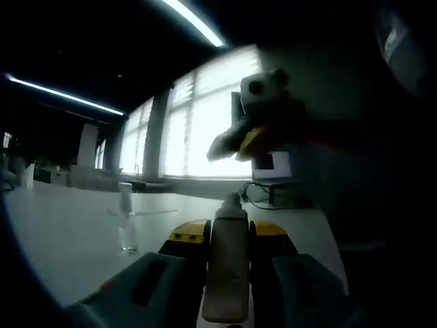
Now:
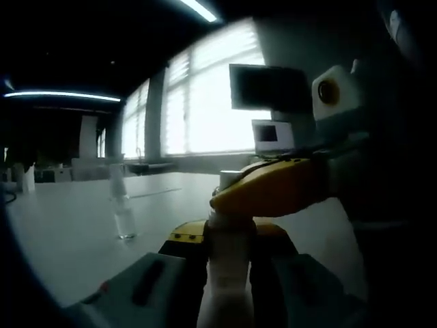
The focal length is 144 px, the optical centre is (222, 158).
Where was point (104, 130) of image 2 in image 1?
[104, 141]
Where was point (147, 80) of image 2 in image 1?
[151, 99]
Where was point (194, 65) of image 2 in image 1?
[197, 89]
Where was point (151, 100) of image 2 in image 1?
[154, 118]
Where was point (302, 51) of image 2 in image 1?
[302, 80]
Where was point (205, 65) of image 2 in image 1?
[208, 90]
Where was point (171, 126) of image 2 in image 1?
[171, 148]
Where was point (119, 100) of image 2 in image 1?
[122, 114]
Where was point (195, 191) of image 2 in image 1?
[192, 214]
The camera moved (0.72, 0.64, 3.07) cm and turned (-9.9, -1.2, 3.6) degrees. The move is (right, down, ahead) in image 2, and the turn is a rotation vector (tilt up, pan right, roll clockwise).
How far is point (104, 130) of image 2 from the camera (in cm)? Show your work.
Match in image 1: (104, 141)
Lens distortion: too large to triangulate
Depth by eye ≈ 395.0 cm
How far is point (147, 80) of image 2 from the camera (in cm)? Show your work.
Match in image 1: (151, 99)
Lens distortion: too large to triangulate
Depth by eye ≈ 266.2 cm
